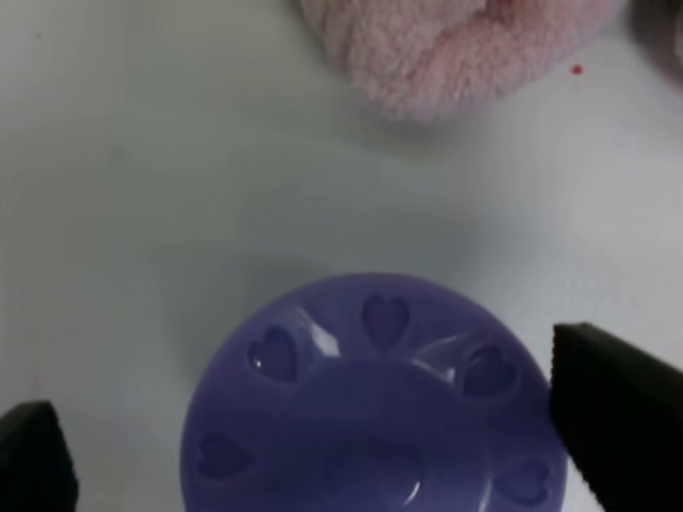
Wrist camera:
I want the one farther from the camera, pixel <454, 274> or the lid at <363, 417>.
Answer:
Pixel <454, 274>
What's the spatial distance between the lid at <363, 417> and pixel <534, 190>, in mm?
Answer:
77 mm
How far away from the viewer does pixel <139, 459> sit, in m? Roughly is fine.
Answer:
0.17 m
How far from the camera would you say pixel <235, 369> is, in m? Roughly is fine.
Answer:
0.11 m
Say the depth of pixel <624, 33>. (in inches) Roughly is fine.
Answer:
6 in
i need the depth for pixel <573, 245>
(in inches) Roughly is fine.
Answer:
6 in
